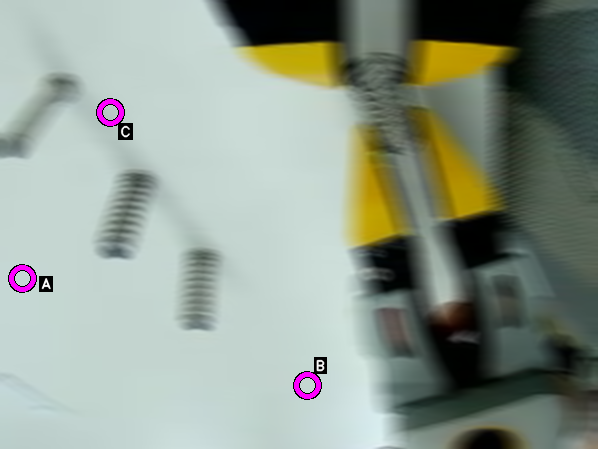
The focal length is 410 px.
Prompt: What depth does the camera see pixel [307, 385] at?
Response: 464 millimetres

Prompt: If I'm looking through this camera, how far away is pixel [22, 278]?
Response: 293 millimetres

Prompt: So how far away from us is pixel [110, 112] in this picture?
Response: 211 millimetres

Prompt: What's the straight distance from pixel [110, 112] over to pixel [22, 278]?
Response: 184 millimetres

